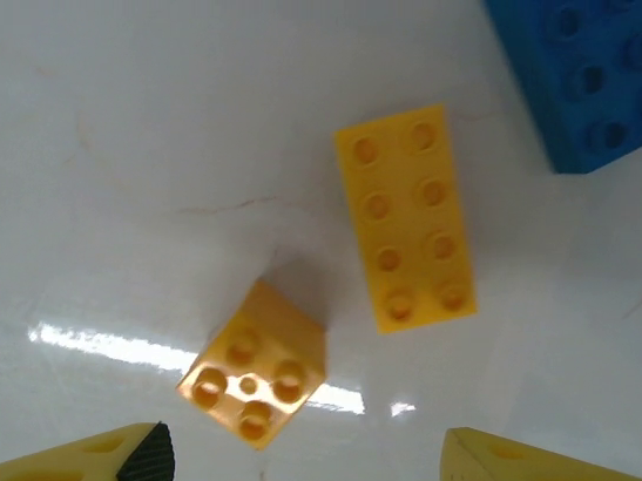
Tip to tip, the long orange brick at (405, 217) measures about 6.2 centimetres.
The breadth of the long orange brick at (405, 217) is about 3.1 centimetres.
The long orange brick at (405, 217) is at a depth of 13.6 centimetres.
The actual distance between the square orange brick at (252, 381) and the large blue brick at (595, 76) is close to 12.5 centimetres.
